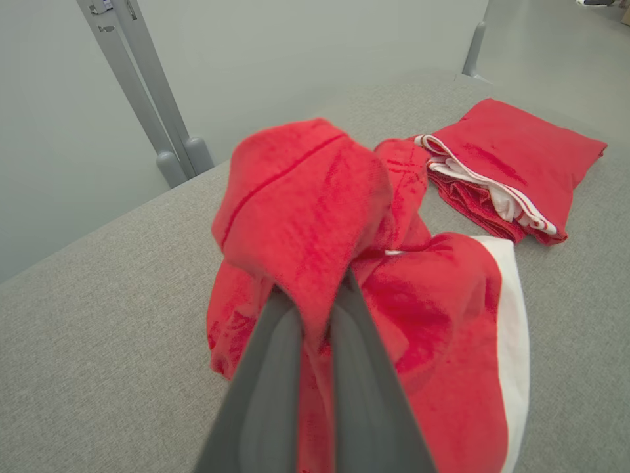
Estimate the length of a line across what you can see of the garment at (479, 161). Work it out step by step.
Physical size: about 17.5 cm
Endpoints: (417, 136), (572, 198)
Apparent size = sqrt((572 - 417)^2 + (198 - 136)^2) = 167 px
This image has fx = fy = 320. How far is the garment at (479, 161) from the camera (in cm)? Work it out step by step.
Distance = focal length * physical size / apparent size = 320 * 17.5 / 167 = 33.5 cm
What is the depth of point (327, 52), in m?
0.759
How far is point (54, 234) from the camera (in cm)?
58.9
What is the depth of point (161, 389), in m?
0.240
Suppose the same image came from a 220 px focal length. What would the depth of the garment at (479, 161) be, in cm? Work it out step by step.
Distance = focal length * physical size / apparent size = 220 * 17.5 / 167 = 23.1 cm
